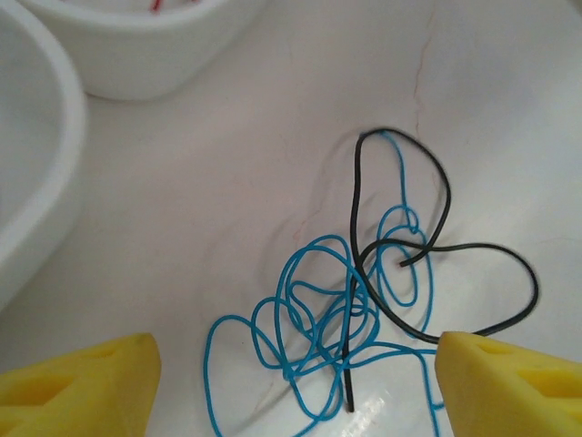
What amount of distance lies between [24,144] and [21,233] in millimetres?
82

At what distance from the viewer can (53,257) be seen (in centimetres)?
14.5

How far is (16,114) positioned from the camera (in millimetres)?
147

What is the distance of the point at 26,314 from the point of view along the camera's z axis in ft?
0.448

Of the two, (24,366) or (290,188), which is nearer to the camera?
(24,366)

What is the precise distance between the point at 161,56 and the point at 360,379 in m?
0.169

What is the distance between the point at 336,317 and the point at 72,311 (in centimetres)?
11.7

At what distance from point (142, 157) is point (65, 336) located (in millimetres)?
83

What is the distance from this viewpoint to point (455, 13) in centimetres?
29.1

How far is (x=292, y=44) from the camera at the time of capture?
221 millimetres

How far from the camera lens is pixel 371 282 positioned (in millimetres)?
191

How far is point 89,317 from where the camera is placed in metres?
0.143

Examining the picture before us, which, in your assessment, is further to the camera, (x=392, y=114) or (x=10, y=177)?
(x=392, y=114)

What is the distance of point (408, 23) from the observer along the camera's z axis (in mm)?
267

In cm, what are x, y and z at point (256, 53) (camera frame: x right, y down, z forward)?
(-2.0, -9.7, 21.0)

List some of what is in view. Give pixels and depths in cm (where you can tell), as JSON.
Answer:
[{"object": "white tabletop", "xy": [228, 137], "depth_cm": 18.8}, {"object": "thin blue curly wire", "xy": [289, 310]}]

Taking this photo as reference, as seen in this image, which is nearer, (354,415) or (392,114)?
(354,415)

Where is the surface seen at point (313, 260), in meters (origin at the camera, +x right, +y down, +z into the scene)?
(0.011, 0.022, 0.184)
